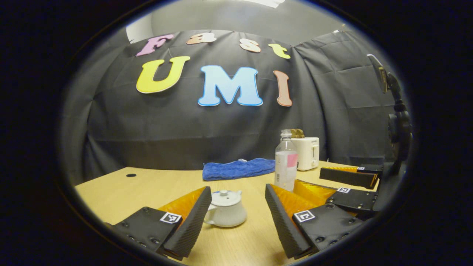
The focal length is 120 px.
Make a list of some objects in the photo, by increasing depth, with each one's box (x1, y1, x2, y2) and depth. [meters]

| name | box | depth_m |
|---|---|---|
| white teapot | [204, 190, 247, 227] | 0.161 |
| clear plastic bottle | [275, 129, 297, 192] | 0.281 |
| white toaster | [291, 137, 319, 171] | 0.454 |
| yellow letter u | [136, 56, 190, 93] | 0.489 |
| blue towel | [203, 158, 275, 181] | 0.542 |
| blue letter m | [198, 65, 263, 106] | 0.659 |
| brown letter i | [273, 71, 292, 107] | 0.743 |

